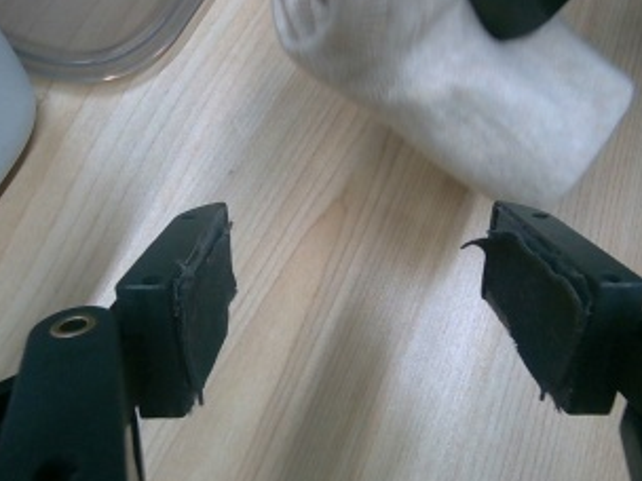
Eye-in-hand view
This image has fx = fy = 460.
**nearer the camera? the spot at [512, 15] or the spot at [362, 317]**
the spot at [512, 15]

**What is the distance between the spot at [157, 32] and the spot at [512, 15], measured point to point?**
13.2 cm

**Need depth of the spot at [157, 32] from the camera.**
17.5 cm

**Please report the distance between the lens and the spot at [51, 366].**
6.3 cm

